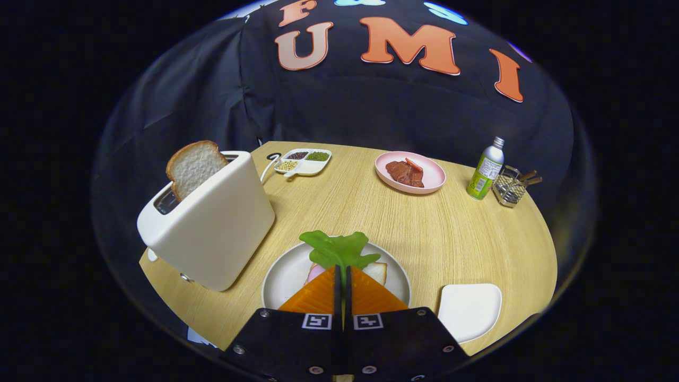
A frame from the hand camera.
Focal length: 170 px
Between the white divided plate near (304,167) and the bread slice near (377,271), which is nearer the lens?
the bread slice
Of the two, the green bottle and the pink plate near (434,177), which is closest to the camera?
the green bottle
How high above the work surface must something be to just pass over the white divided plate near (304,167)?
21 mm
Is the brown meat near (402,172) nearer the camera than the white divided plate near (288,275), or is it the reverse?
the white divided plate
